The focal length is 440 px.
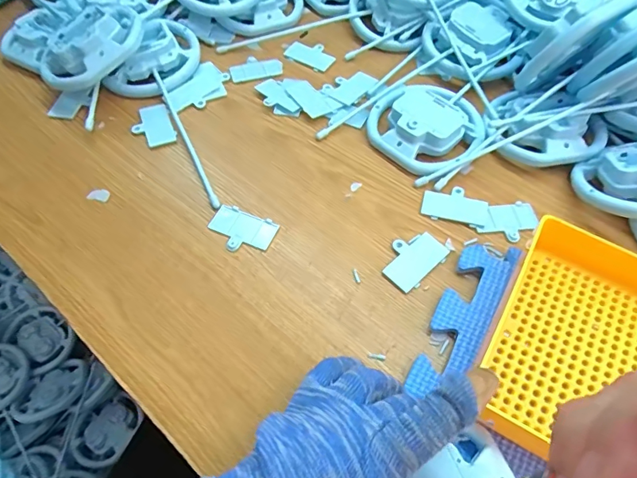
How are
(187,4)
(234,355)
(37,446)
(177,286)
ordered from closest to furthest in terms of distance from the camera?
(234,355) < (177,286) < (187,4) < (37,446)

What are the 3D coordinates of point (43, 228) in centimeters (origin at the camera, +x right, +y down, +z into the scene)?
(-22.7, -0.8, 36.7)

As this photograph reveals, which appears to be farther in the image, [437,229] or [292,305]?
[437,229]

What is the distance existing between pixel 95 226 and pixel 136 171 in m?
0.065

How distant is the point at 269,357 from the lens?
0.979 feet

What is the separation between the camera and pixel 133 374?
29.6 cm

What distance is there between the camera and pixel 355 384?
24.4 centimetres

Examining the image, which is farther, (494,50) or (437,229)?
(494,50)

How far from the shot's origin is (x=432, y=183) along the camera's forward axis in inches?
15.19

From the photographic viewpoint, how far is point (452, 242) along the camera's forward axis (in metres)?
0.353

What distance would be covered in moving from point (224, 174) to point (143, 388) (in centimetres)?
18.8

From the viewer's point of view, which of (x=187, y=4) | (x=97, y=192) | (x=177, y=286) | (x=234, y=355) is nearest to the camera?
(x=234, y=355)

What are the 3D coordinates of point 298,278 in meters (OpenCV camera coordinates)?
(-0.015, 0.030, 0.337)

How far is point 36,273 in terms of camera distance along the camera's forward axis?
33.8 centimetres

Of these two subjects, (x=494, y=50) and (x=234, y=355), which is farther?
(x=494, y=50)

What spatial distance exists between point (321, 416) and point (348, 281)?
0.122 metres

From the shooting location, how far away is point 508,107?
16.57 inches

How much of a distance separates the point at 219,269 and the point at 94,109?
0.221 m

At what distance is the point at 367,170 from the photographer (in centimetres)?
40.0

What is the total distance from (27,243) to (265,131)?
223 millimetres

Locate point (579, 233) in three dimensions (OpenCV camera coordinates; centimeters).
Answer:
(17.6, -0.4, 30.0)

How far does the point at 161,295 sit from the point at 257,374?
98 millimetres

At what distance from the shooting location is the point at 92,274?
1.106 ft
